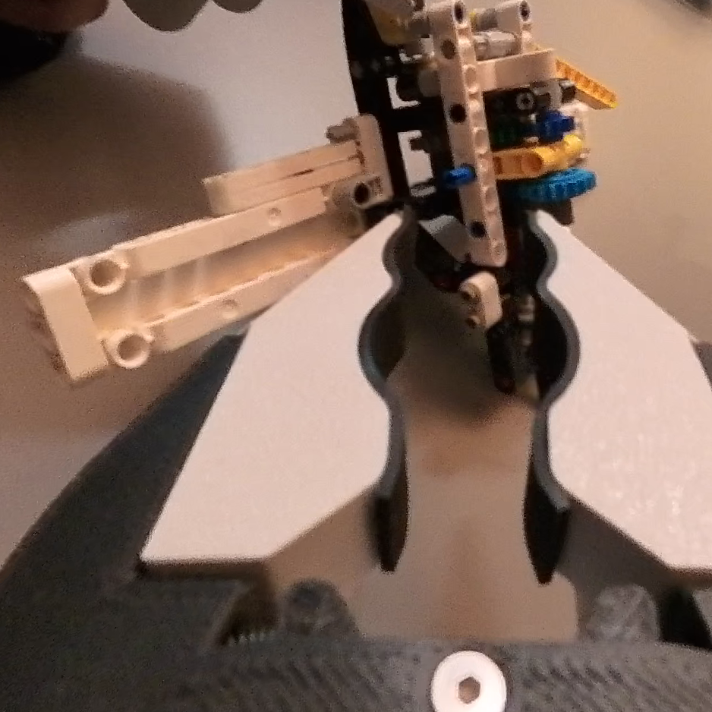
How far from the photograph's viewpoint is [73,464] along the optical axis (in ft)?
0.565

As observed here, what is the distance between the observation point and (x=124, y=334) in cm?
13.9

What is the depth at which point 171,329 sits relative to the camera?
14.4 centimetres

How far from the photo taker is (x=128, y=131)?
21.9 centimetres

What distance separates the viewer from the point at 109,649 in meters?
0.066

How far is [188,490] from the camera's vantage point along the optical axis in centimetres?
7.8

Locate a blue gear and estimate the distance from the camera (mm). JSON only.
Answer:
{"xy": [561, 184], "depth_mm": 151}
